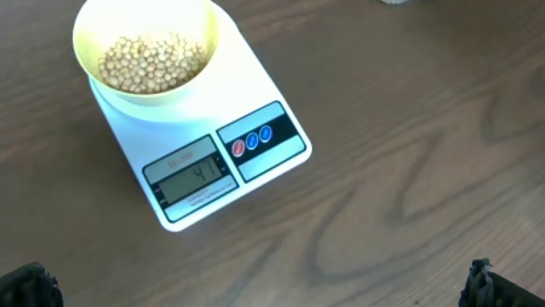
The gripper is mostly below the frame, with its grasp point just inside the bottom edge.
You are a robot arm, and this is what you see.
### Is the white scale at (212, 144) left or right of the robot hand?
It's left for the white scale at (212, 144).

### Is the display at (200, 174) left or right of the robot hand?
It's left for the display at (200, 174).

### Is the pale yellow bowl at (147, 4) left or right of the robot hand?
It's left for the pale yellow bowl at (147, 4).

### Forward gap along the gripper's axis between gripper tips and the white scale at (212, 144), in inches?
10.7 in.

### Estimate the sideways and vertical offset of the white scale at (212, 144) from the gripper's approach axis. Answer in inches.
The gripper should go 1.8 in left and 3.8 in down.

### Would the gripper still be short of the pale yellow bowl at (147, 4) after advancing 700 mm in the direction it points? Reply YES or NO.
NO

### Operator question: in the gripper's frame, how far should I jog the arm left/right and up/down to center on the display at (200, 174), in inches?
In the end effector's frame, pointing the fingers straight at the display at (200, 174) calls for a shift of 2.2 in left and 4.5 in down.

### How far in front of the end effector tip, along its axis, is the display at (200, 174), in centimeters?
25.2 cm from the fingertips.

